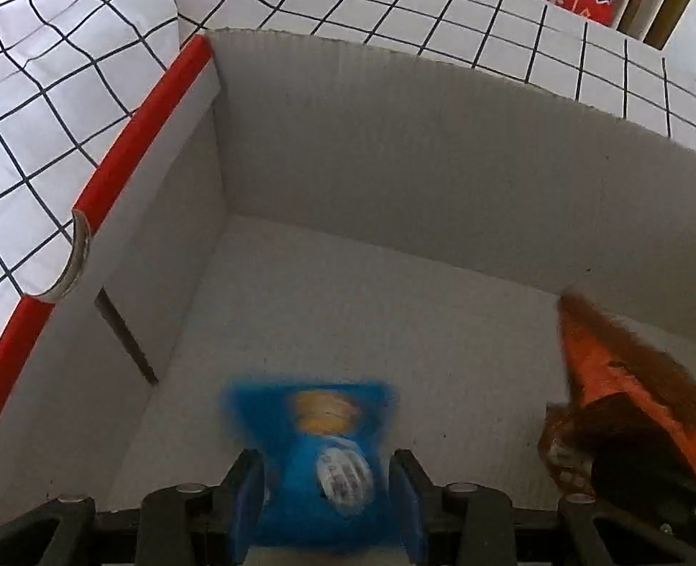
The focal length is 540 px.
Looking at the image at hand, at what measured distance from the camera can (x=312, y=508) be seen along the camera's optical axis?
15.3 centimetres

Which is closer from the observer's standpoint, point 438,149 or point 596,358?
point 596,358

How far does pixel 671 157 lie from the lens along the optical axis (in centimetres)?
17.3

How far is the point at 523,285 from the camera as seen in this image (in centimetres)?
25.2

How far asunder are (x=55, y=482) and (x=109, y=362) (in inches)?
1.75

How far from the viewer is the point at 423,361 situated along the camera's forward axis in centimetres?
23.1

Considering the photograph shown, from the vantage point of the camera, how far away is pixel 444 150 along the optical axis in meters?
0.204

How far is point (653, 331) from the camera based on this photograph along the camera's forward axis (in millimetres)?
246

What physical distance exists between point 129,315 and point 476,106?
0.470 feet

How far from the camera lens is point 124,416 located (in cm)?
18.9

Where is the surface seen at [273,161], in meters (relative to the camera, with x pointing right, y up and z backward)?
(-0.032, 0.053, -0.228)

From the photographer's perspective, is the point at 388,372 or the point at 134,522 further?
the point at 388,372

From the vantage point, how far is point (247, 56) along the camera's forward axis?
188 mm

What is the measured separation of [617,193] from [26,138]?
0.307m

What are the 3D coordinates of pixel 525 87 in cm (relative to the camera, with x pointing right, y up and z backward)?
(6.2, 7.0, -17.4)

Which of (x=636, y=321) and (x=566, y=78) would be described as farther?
(x=566, y=78)

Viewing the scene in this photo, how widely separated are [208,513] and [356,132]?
0.513 feet
